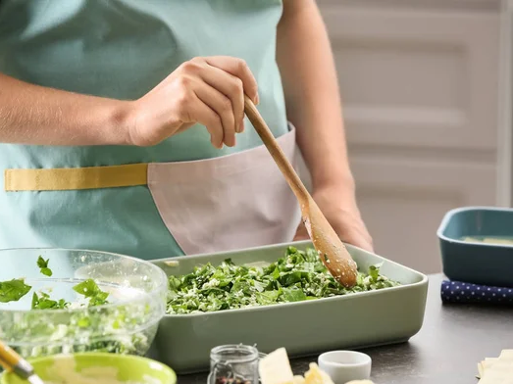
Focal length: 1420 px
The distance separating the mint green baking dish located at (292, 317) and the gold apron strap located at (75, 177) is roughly 44 centimeters.
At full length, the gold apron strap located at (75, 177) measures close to 19 centimeters.
